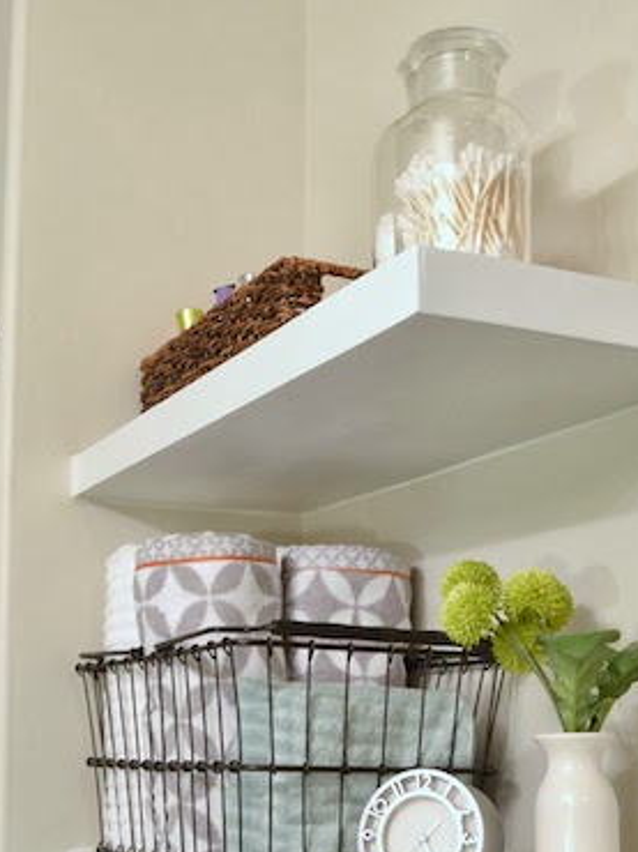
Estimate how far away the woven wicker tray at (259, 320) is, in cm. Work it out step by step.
Edge pixels: (140, 409), (361, 269)
Physical size ≈ 23.2 cm
Apparent size = √((361 - 140)² + (409 - 269)²) = 262 px
Focal length ≈ 1440 px
Distance from the camera = focal length · physical size / apparent size = 1440 · 23.2 / 262 = 127.5 cm
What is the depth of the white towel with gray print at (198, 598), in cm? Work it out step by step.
Edge pixels: (134, 591), (282, 591)
Physical size ≈ 13.7 cm
Apparent size = 282 - 134 = 148 px
Distance from the camera = focal length · physical size / apparent size = 1440 · 13.7 / 148 = 133.3 cm
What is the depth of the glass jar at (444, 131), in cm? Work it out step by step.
Edge pixels: (452, 27), (452, 251)
Physical size ≈ 17.8 cm
Apparent size = 251 - 27 = 224 px
Distance from the camera = focal length · physical size / apparent size = 1440 · 17.8 / 224 = 114.4 cm
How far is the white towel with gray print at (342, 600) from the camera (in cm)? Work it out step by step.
Edge pixels: (347, 545), (347, 680)
Physical size ≈ 13.0 cm
Apparent size = 680 - 545 = 135 px
Distance from the camera = focal length · physical size / apparent size = 1440 · 13.0 / 135 = 138.7 cm
